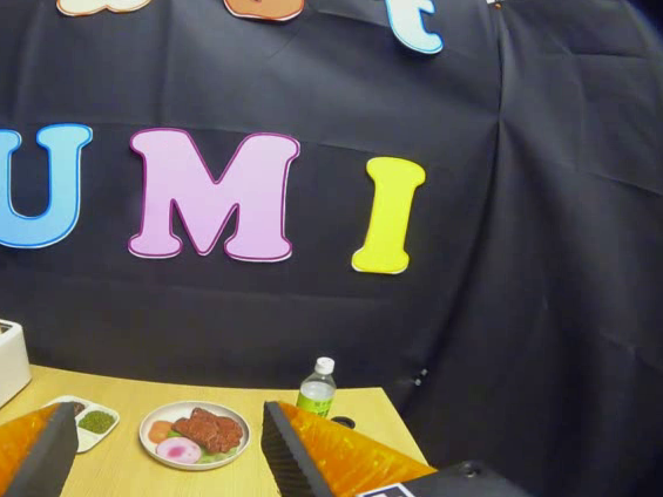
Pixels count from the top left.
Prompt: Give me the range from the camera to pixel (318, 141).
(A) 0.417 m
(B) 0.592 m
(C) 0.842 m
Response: C

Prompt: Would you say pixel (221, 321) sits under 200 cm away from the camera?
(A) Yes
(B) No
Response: A

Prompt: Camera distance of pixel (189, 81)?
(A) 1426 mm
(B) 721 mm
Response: B

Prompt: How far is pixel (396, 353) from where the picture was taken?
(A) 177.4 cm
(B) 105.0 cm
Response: B

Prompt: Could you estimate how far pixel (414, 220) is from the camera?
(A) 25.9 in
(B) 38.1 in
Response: B

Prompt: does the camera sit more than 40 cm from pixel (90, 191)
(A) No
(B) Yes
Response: B

